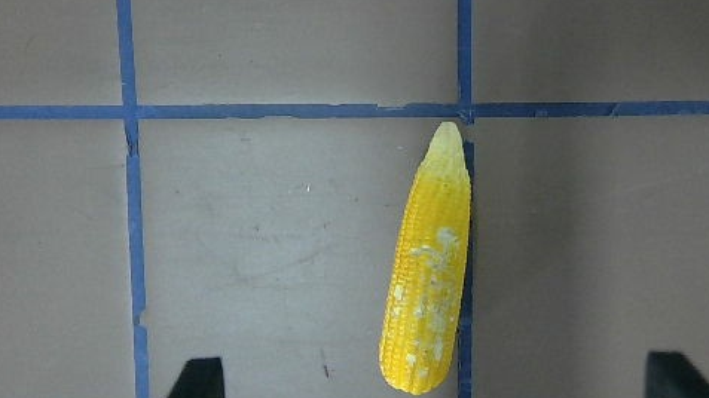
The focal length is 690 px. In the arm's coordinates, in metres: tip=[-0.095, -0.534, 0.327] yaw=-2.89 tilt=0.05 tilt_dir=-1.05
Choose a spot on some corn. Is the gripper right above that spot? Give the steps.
Corn: pixel (422, 308)
Where the gripper would land: (402, 172)
Offset right in the picture ≈ 0.010 m
Offset up in the picture ≈ -0.084 m
Picture right, in the arm's axes = (cos(yaw), sin(yaw)) = (cos(-2.89), sin(-2.89)) = (-0.969, -0.249)
Picture up, in the arm's axes = (-sin(yaw), cos(yaw)) = (0.249, -0.969)
Move = offset right × picture right + offset up × picture up = 0.010 × (-0.969, -0.249) + (-0.084) × (0.249, -0.969) = (-0.031, 0.079) m
New position = tip + move = (-0.095, -0.534) + (-0.031, 0.079) = (-0.126, -0.455) m
Length of the move = √((-0.031)² + 0.079²) = 0.085 m
Lined up (within 0.02 m)? 0.085 ≥ 0.02, so no
